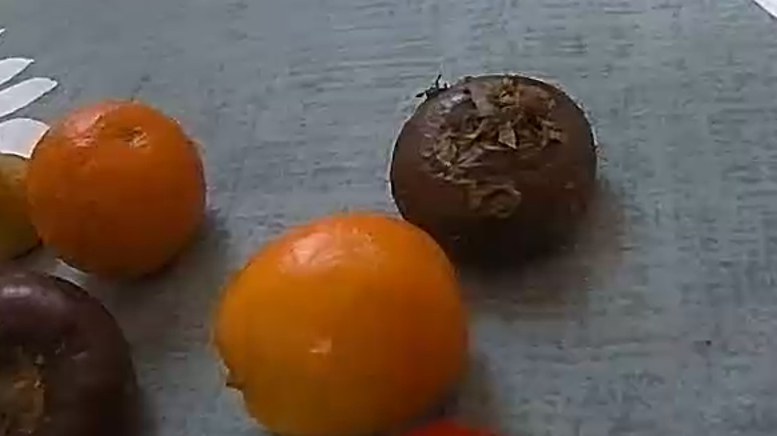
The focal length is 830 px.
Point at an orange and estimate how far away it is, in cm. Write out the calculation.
Location: (341, 335)
Edges: (227, 372), (458, 285)
Size in pixels = sqrt((458 - 227)^2 + (372 - 285)^2) = 247 px
True size ≈ 4.0 cm
Distance from the camera = focal length * true size / size in pixels = 830 * 4.0 / 247 = 13.4 cm
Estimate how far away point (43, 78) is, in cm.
23.6
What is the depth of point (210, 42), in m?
0.23
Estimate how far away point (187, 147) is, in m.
0.17
